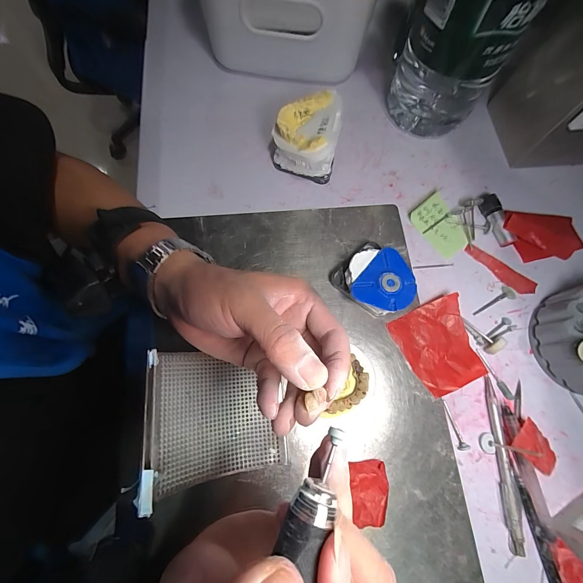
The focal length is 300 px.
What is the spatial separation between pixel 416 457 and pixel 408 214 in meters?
0.247

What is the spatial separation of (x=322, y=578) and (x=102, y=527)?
47.3 centimetres

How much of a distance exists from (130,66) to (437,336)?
100.2cm

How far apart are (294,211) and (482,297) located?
22.1cm

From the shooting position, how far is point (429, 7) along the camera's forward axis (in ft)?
0.868

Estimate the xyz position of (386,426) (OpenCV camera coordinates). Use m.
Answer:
(0.086, 0.123, 0.268)

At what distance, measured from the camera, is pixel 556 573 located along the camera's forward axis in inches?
9.35

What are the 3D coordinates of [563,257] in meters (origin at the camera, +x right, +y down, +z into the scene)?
(0.299, -0.037, 0.324)

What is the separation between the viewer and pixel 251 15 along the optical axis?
31.3 cm

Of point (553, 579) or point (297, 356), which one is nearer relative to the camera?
point (297, 356)

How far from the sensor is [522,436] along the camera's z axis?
0.857ft

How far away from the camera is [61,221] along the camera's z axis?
0.879 ft

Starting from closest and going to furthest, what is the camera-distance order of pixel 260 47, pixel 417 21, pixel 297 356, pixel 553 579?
pixel 297 356 → pixel 553 579 → pixel 417 21 → pixel 260 47

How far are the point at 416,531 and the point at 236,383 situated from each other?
0.195 m

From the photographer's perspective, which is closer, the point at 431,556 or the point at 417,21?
the point at 431,556

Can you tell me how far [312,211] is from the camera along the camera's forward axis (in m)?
0.333

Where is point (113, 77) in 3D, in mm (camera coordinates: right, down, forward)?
(-506, -608, 839)

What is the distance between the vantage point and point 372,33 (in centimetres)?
40.1

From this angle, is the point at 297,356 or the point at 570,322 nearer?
the point at 297,356

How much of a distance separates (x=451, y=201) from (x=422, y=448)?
0.266m

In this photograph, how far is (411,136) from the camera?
36.9cm

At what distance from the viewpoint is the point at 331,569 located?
0.101m

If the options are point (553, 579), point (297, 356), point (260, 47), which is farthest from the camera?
point (260, 47)
